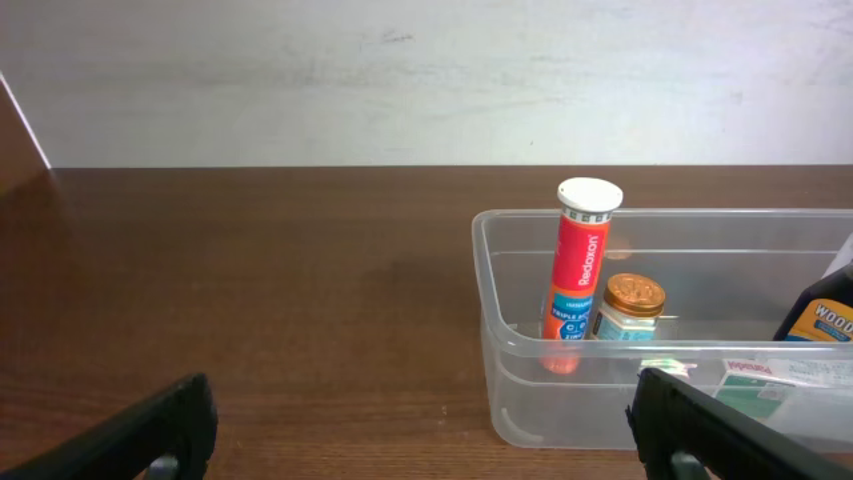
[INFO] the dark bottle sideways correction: 25.4 centimetres to the right
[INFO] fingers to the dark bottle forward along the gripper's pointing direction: 15.7 centimetres
